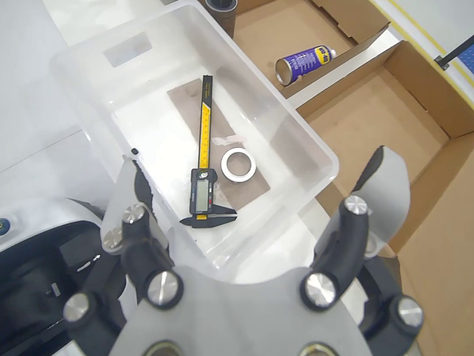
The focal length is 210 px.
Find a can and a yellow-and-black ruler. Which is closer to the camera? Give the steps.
Can: at (289, 68), depth ~ 32.9 cm
Yellow-and-black ruler: at (206, 214), depth ~ 26.9 cm
Compare the depths: 26.9 < 32.9
Closer to the camera: yellow-and-black ruler
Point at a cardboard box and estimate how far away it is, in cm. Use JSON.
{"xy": [458, 246], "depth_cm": 27.6}
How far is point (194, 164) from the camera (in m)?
0.30
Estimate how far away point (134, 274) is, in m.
0.07
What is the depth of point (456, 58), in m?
1.67
